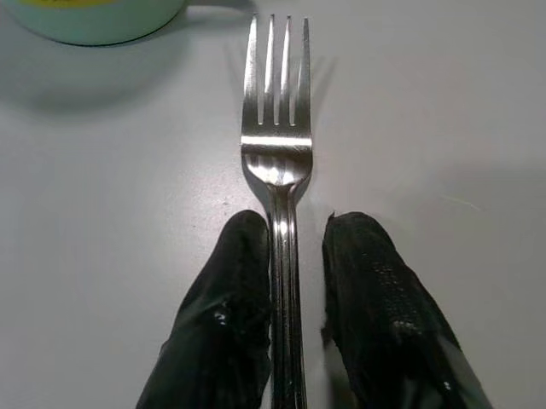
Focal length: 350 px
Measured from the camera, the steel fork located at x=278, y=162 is 11.1 centimetres away.
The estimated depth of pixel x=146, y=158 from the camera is 12.0 centimetres.
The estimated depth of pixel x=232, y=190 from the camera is 11.6 centimetres.
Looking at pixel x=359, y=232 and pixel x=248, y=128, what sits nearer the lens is pixel x=359, y=232.
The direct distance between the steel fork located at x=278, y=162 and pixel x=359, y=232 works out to 3.9 centimetres.
